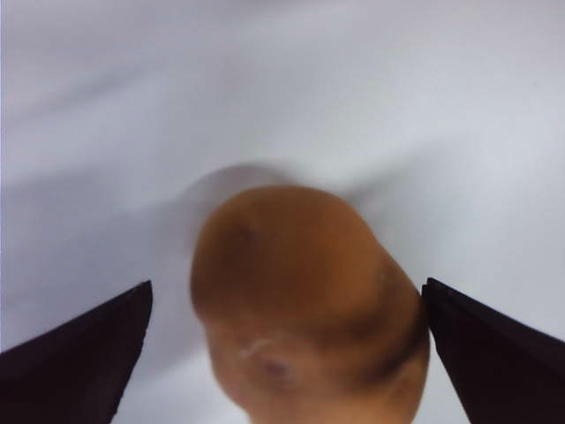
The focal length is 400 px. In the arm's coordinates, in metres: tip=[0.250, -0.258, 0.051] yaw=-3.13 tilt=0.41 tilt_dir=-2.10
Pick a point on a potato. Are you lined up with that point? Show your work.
Potato: at (305, 305)
Where the gripper would land: (288, 293)
Gap right in the image: about -0.003 m
Gap up in the image: about 0.004 m
Image right, in the arm's axes = (cos(yaw), sin(yaw)) = (cos(-3.13), sin(-3.13)) = (-1.000, -0.012)
Image up, in the arm's axes = (-sin(yaw), cos(yaw)) = (0.012, -1.000)
Move = gap right * image right + gap up * image up = -0.003 * (-1.000, -0.012) + 0.004 * (0.012, -1.000) = (0.003, -0.004) m
New position = tip + move = (0.250, -0.258) + (0.003, -0.004) = (0.253, -0.262) m
Distance to move = sqrt(0.003^2 + (-0.004)^2) = 0.005 m
Lined up (within 0.02 m)? 0.005 < 0.02, so yes
